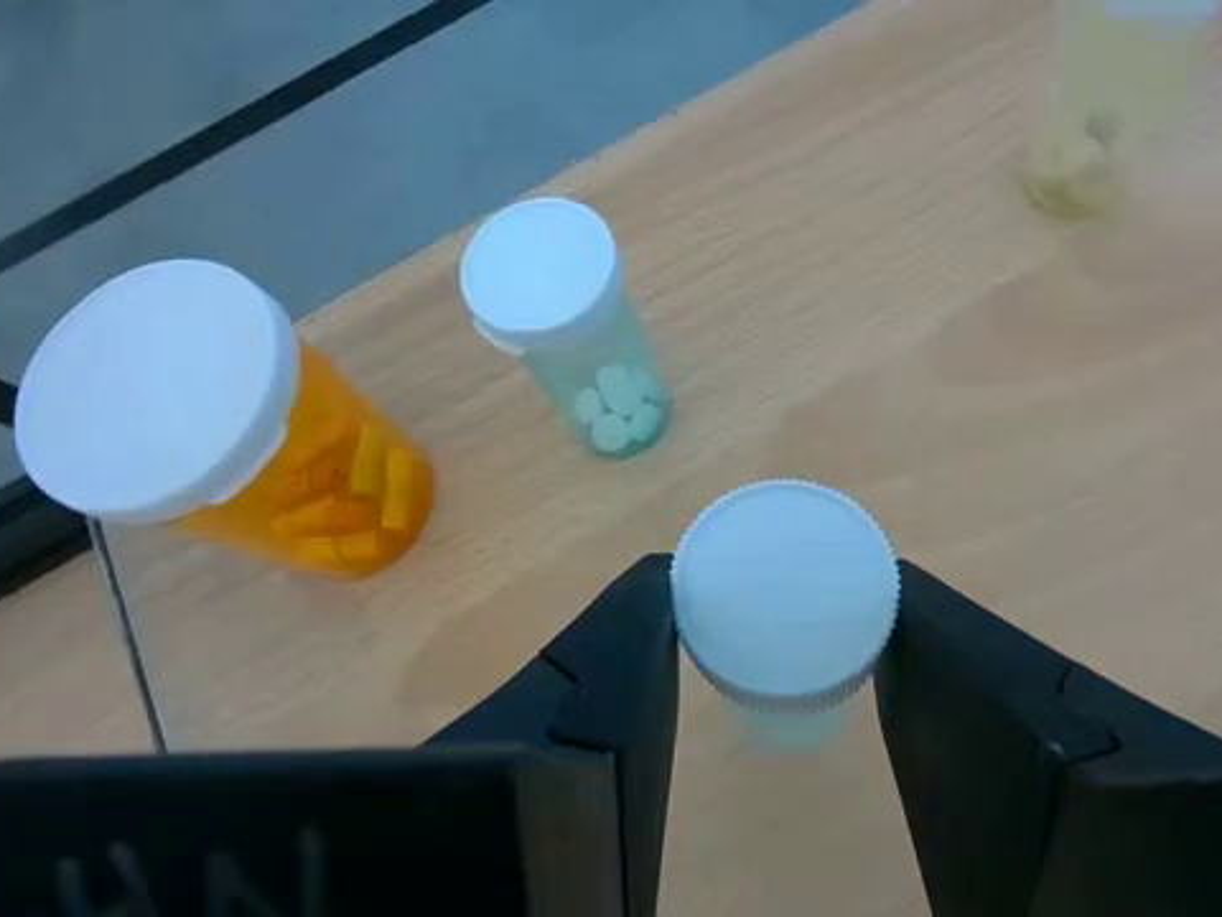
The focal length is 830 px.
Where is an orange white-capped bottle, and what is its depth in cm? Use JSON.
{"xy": [197, 429], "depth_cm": 12.8}
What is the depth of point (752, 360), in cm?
19.2
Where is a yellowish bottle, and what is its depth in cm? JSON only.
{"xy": [1131, 39], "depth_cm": 14.9}
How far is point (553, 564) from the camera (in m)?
0.182
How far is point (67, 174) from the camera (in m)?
1.582
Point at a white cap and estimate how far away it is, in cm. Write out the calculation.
Location: (156, 385)
Edges: (57, 499), (264, 292)
Size in the image = √((264 - 57)² + (499 - 292)²) = 293 px
Real size ≈ 4.5 cm
Depth = focal length · real size / size in the image = 830 · 4.5 / 293 = 12.7 cm
